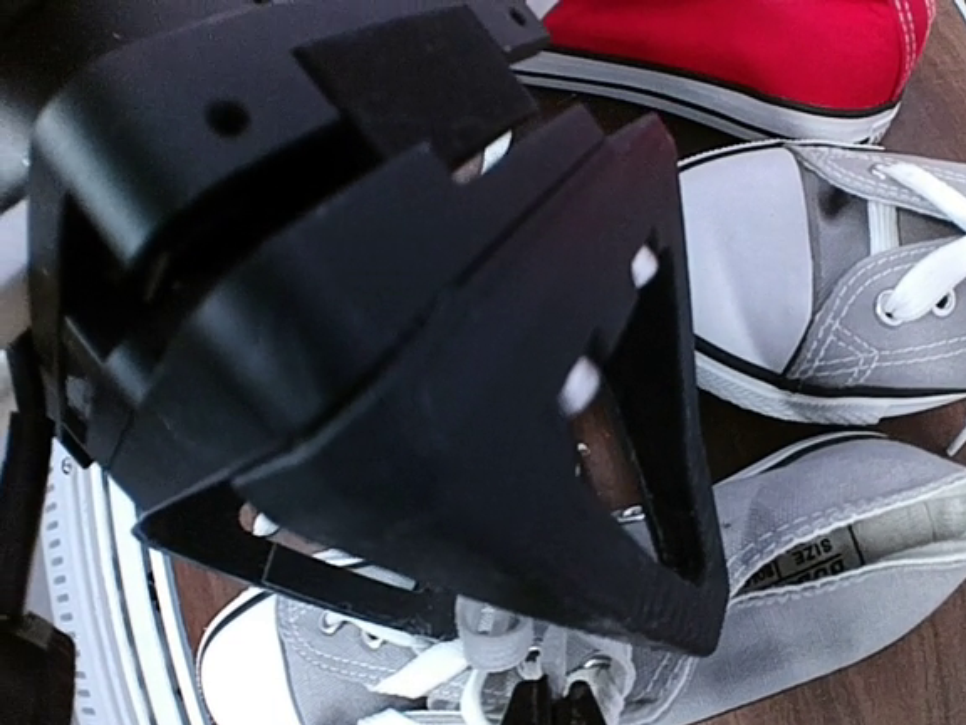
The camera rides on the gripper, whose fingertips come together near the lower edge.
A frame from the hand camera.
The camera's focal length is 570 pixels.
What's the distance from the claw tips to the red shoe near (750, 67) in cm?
18.6 cm.
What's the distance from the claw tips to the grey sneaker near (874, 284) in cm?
12.2 cm.
